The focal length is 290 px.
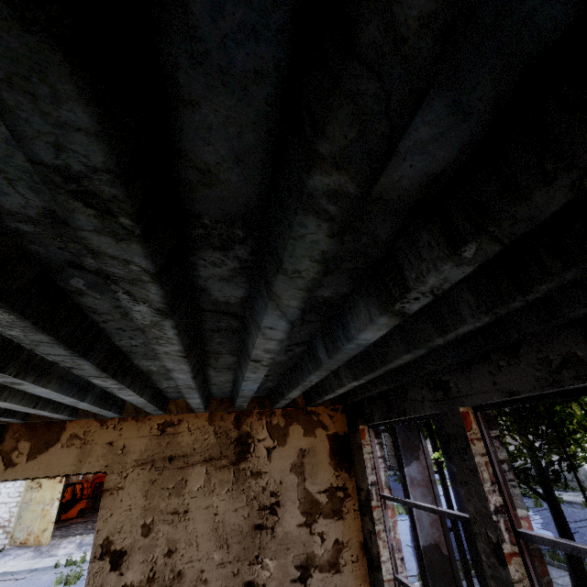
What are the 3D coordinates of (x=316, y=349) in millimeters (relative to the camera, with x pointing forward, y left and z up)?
(2115, -169, -407)

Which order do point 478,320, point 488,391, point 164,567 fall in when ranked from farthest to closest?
point 164,567, point 488,391, point 478,320

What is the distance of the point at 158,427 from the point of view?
391 cm

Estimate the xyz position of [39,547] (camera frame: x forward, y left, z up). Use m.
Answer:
(15.75, 13.61, -13.61)

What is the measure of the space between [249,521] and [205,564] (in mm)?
604

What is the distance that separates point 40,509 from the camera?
16.3m

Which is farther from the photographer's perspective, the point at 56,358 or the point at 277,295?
the point at 56,358

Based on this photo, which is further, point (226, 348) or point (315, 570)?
point (315, 570)

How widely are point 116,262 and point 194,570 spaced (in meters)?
4.15

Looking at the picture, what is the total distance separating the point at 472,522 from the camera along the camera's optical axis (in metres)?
2.19

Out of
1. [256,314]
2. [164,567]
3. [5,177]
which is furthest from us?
[164,567]

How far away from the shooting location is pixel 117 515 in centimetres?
342

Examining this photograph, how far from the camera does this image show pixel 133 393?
8.34 feet

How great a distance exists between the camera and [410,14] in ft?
1.28

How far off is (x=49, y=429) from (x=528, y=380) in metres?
5.00

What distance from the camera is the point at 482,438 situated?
7.45ft

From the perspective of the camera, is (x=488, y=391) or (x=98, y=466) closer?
(x=488, y=391)

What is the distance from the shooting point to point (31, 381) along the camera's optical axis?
197 centimetres

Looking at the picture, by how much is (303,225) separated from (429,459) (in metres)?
7.24

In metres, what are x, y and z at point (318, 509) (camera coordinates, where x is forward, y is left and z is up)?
(3.87, -0.33, -2.85)

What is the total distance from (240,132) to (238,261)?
0.55m

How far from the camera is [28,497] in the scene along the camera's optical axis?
663 inches

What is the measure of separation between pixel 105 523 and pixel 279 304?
158 inches
